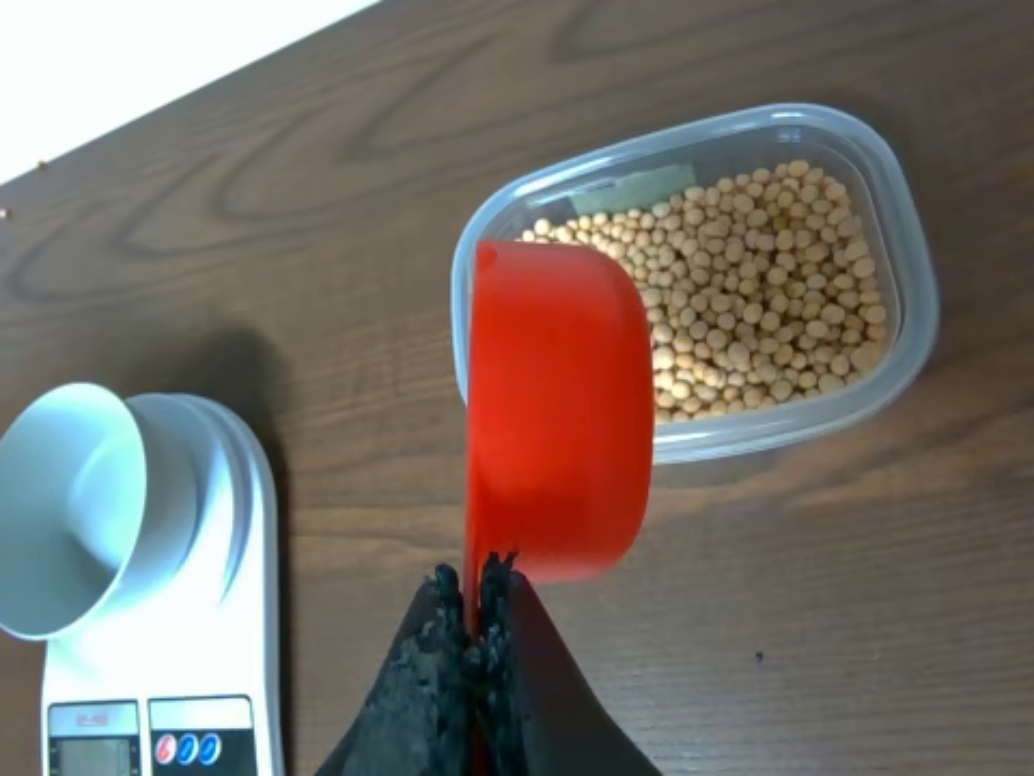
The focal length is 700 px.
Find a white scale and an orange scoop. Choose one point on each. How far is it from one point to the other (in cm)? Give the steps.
White scale: pixel (162, 677), depth ≈ 35.1 cm
Orange scoop: pixel (559, 464), depth ≈ 10.1 cm
Difference across the image ≈ 21.3 cm
Depth difference = 35.1 − 10.1 = 25.0 cm
Straight-line distance = √(difference across the image² + depth difference²) = √(21.3² + 25.0²) = 32.8 cm
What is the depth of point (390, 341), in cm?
37.5
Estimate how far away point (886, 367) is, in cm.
21.1
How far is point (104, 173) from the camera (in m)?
0.523
